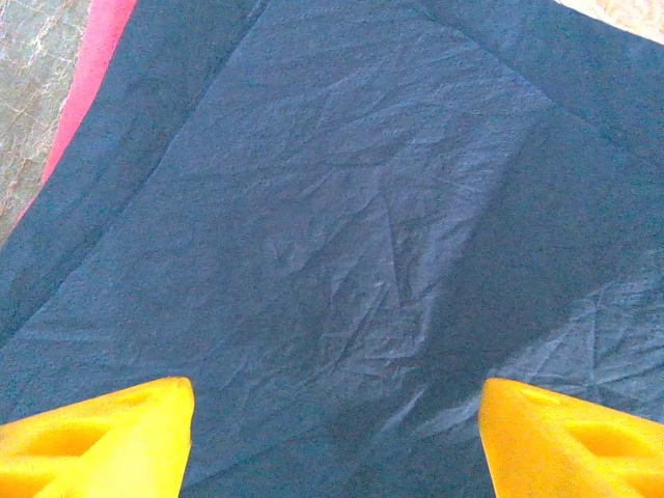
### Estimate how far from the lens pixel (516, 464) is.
76 millimetres

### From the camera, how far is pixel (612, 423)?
70 millimetres

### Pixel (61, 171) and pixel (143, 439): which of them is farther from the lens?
Pixel (61, 171)

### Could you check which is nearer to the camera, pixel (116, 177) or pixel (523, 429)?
Pixel (523, 429)

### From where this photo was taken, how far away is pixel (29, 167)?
199 millimetres

